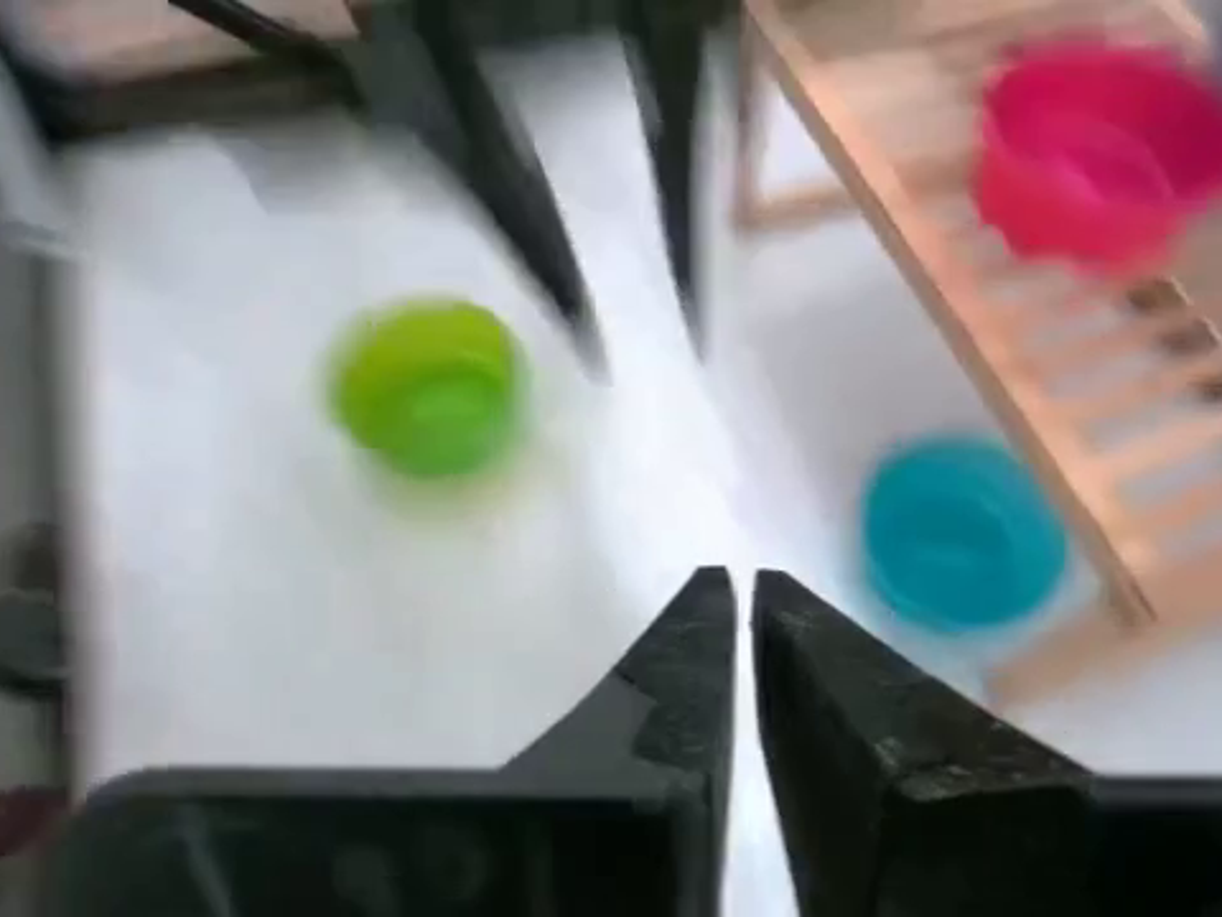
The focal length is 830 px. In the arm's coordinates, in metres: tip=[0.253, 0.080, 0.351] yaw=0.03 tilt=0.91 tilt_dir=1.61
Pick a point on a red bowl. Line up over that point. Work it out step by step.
Red bowl: at (1118, 138)
Where the gripper would land: (697, 874)
Gap right in the image ≈ 0.208 m
Gap up in the image ≈ 0.307 m
Image right, in the arm's axes = (cos(yaw), sin(yaw)) = (cos(0.03), sin(0.03)) = (1.000, 0.030)
Image up, in the arm's axes = (-sin(yaw), cos(yaw)) = (-0.030, 1.000)
Move = gap right × image right + gap up × image up = 0.208 × (1.000, 0.030) + 0.307 × (-0.030, 1.000) = (0.199, 0.313) m
Goal = tip + move = (0.253, 0.080) + (0.199, 0.313) = (0.452, 0.393) m
Length of the move = √(0.199² + 0.313²) = 0.371 m
Lined up to begin with (within 0.02 m)? 0.371 ≥ 0.02, so no
